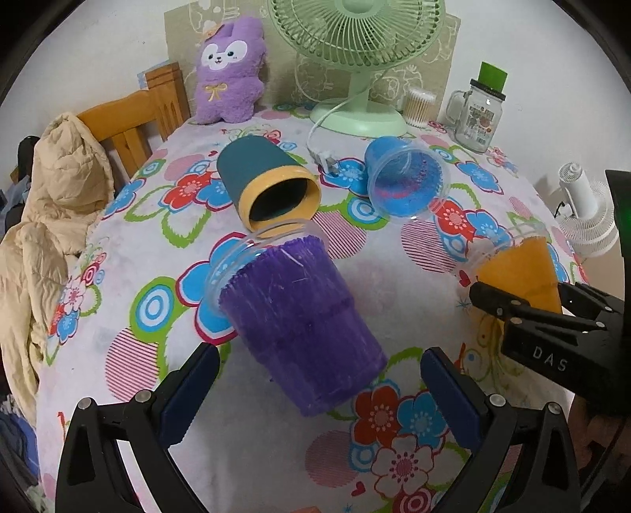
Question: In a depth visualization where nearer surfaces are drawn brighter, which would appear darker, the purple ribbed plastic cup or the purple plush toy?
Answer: The purple plush toy.

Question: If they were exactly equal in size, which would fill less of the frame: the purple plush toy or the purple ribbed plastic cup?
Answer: The purple plush toy.

